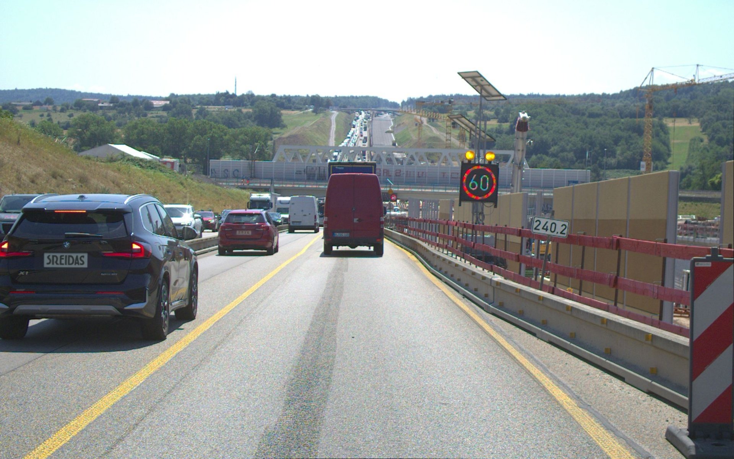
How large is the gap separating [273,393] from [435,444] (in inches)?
100

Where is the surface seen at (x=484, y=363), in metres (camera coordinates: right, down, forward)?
(1.18, 1.36, 12.85)

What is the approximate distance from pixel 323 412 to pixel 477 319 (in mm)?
8492

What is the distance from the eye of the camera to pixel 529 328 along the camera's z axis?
1657 cm

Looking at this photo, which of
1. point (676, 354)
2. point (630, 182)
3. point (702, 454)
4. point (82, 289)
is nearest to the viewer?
point (702, 454)

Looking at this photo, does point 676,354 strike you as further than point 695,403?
Yes

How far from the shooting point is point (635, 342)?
463 inches

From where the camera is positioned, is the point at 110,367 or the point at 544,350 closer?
the point at 110,367

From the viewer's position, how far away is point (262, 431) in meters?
8.86

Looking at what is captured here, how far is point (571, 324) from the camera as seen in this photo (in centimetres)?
1441

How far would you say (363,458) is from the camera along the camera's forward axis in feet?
25.9

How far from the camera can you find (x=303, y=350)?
1381 cm

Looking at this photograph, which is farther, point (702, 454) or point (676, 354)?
point (676, 354)

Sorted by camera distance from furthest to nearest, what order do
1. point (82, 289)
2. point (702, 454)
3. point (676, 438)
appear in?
point (82, 289) → point (676, 438) → point (702, 454)

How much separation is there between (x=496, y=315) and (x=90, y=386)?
351 inches

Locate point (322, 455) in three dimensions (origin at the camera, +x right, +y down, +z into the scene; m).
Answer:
(-0.26, 1.41, 8.04)

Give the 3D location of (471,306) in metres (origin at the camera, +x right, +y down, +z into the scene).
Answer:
(1.65, 1.25, 20.22)

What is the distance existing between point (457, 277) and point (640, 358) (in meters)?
14.9

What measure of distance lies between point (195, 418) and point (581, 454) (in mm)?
2807

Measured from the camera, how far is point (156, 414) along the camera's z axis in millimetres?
9533

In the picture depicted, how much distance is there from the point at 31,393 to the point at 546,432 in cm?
414

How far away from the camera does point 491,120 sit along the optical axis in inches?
1857

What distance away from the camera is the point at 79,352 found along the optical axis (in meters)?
13.4
